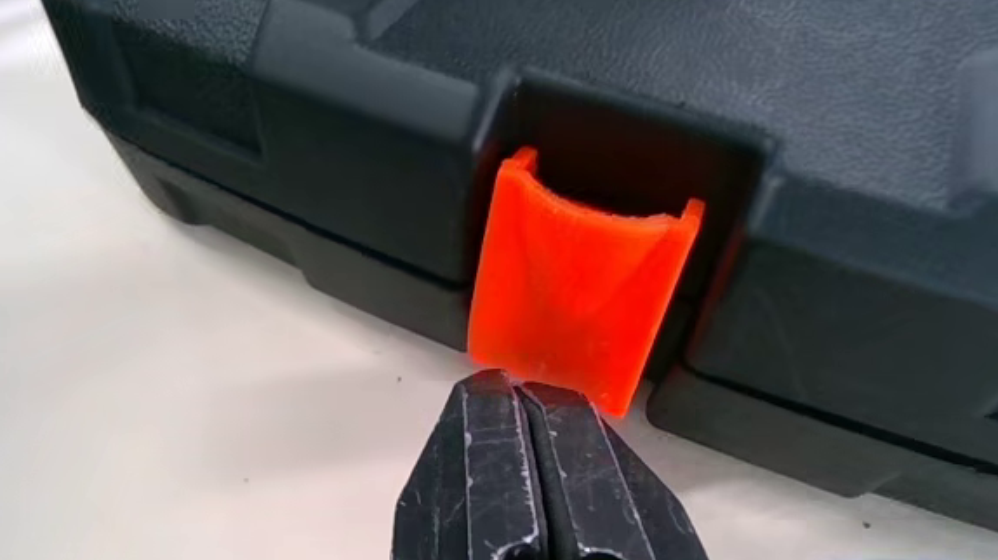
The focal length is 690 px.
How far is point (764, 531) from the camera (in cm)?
11.9
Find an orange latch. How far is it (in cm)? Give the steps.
Position in the image: (586, 306)
Edges: (481, 242), (667, 312)
Size in pixels = sqrt((667 - 481)^2 + (312 - 242)^2) = 199 px
True size: about 2.7 cm
Depth = focal length * true size / size in pixels = 690 * 2.7 / 199 = 9.4 cm
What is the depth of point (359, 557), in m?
0.123
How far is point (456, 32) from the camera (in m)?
0.095
